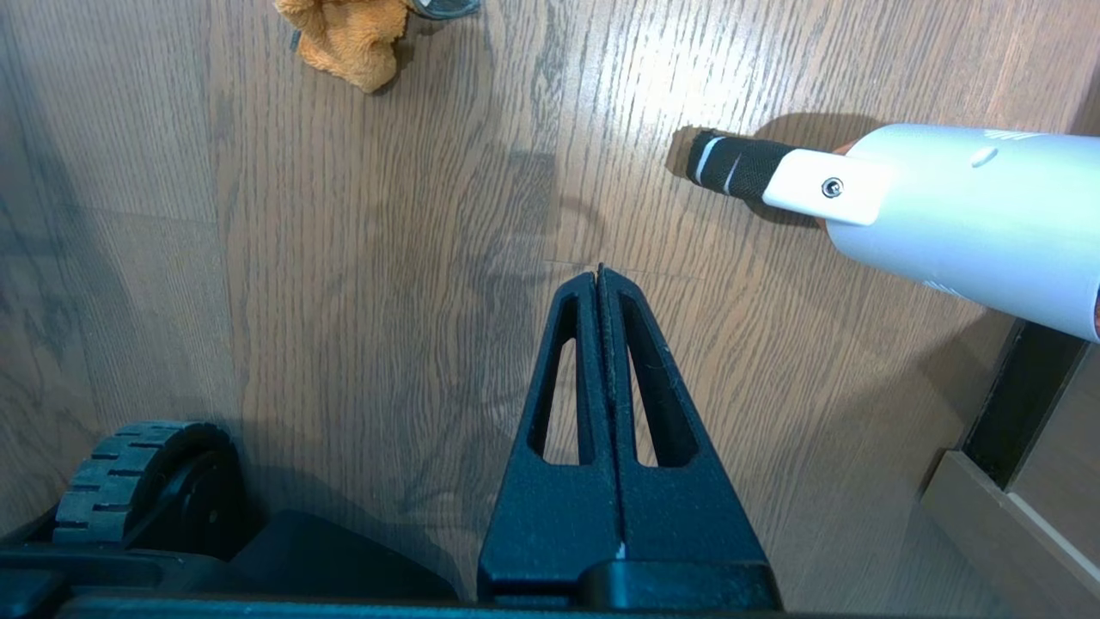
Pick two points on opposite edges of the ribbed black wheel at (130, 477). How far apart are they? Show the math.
Physical size: about 6.0 cm
Edge pixels: (99, 443), (154, 503)
Size in the image = sqrt((154 - 99)^2 + (503 - 443)^2) = 81 px
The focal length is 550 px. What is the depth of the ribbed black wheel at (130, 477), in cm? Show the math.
Distance = focal length * physical size / size in the image = 550 * 6.0 / 81 = 40.7 cm
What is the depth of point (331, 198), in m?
0.41
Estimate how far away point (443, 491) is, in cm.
50.0
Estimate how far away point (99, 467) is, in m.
0.39
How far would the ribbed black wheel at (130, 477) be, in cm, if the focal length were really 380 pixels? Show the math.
Distance = focal length * physical size / size in the image = 380 * 6.0 / 81 = 28.1 cm
